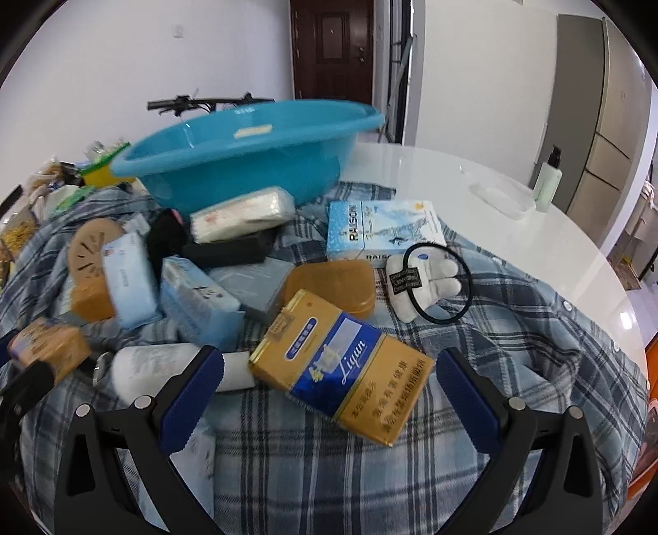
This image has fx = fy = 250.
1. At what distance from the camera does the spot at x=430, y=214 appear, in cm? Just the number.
19.0
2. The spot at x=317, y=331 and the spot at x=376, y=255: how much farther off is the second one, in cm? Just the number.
4.6
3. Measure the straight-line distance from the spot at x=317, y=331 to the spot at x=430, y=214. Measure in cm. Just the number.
13.3
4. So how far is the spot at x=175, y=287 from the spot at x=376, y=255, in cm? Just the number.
14.4
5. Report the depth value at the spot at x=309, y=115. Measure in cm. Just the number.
36.2
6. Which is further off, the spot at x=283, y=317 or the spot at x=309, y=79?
spot at x=309, y=79
